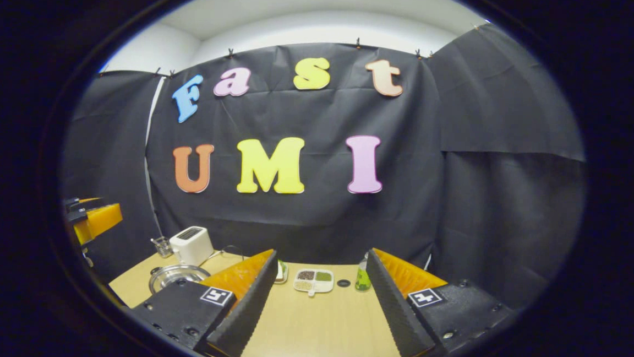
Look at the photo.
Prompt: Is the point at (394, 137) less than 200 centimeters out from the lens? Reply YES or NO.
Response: YES

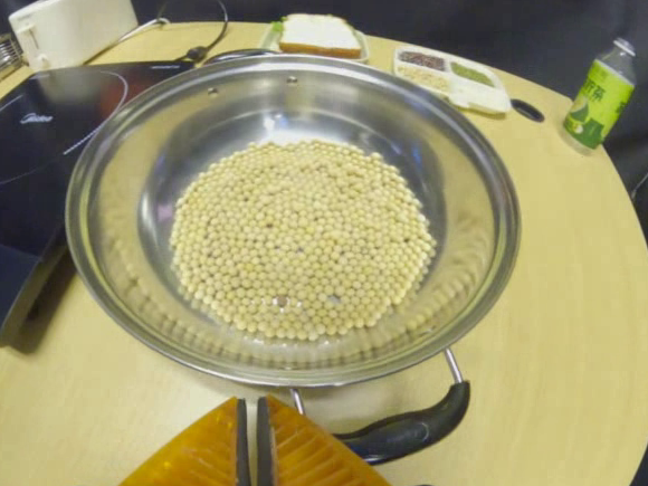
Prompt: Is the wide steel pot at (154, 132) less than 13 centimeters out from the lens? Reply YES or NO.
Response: NO

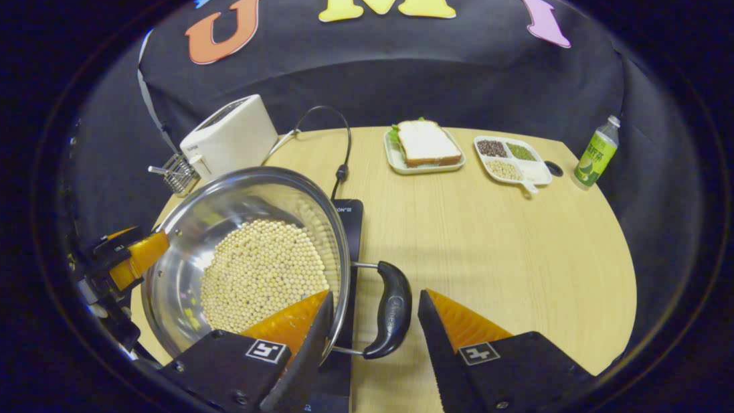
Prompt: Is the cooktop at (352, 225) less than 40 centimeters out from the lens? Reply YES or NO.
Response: YES

